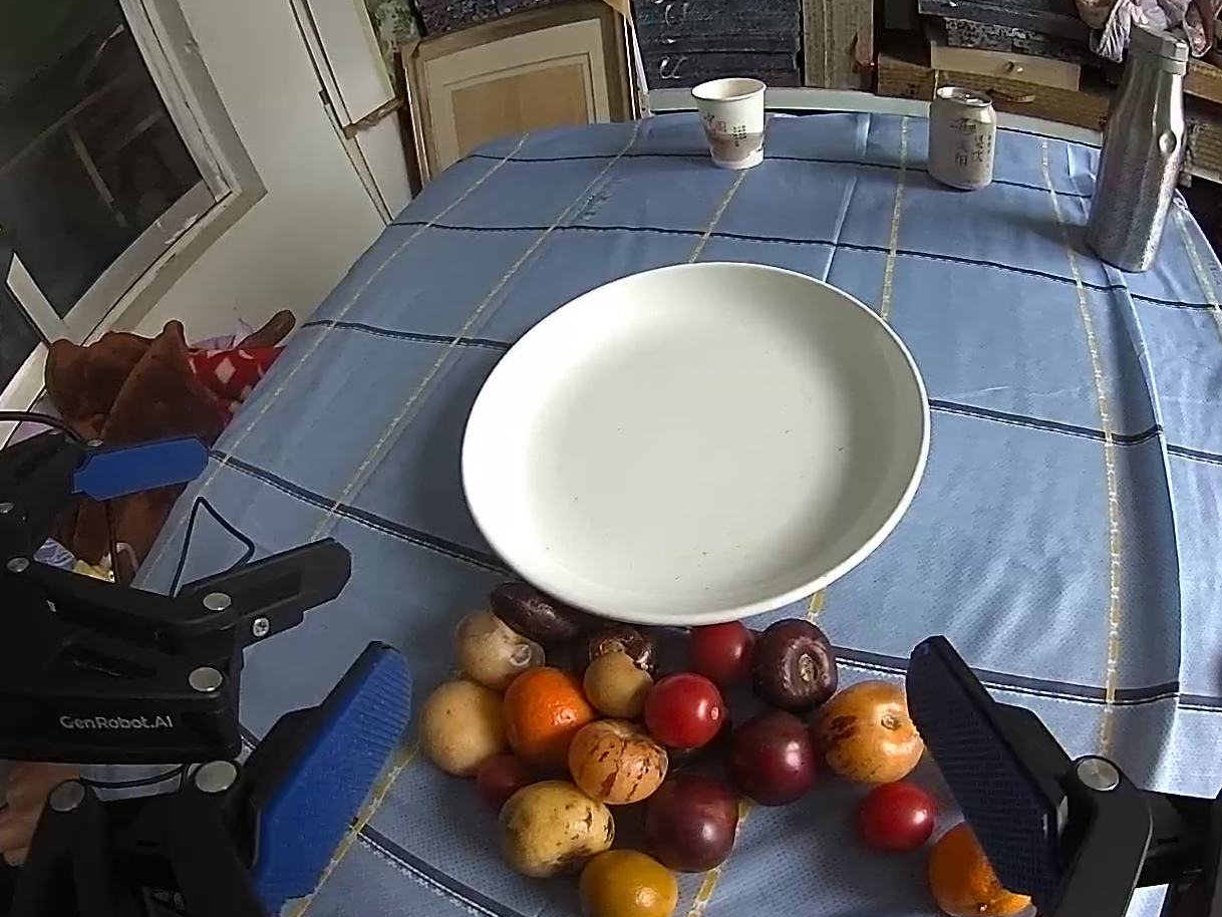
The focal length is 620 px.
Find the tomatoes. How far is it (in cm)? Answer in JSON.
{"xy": [684, 710], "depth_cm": 22.2}
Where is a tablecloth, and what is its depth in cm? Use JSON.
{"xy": [1040, 409], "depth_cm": 33.3}
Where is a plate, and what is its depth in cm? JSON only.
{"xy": [696, 439], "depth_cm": 35.4}
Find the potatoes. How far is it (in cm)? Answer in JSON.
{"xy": [556, 827], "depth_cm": 20.4}
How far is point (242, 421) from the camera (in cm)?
46.3
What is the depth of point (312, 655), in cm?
31.6
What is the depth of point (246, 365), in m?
0.713
